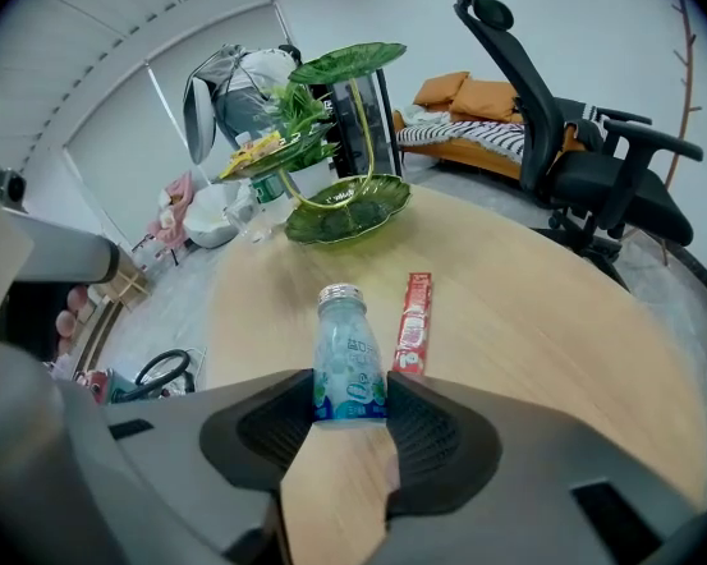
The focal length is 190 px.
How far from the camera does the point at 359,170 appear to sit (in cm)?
139.3

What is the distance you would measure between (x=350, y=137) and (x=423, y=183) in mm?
691

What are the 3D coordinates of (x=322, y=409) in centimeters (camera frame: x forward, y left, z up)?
(8.6, 1.5, -6.4)

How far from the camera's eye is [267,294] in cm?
29.3

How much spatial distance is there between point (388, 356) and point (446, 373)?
2.23 inches

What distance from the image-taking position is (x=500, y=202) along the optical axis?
101.2cm

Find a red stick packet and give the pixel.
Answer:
(413, 324)

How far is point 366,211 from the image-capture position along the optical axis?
363mm

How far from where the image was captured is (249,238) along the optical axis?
1.450 ft

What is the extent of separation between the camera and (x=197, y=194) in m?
1.805

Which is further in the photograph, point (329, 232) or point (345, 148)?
point (345, 148)

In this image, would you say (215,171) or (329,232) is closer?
(329,232)

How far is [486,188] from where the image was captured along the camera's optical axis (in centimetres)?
115.3

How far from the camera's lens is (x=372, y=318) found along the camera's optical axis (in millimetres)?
213

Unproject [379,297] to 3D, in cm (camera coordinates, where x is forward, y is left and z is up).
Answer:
(23.1, -3.1, -1.8)

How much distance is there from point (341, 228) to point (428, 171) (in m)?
1.699

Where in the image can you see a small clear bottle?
(350, 349)

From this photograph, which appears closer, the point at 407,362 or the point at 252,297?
the point at 407,362

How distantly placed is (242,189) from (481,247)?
8.194 ft
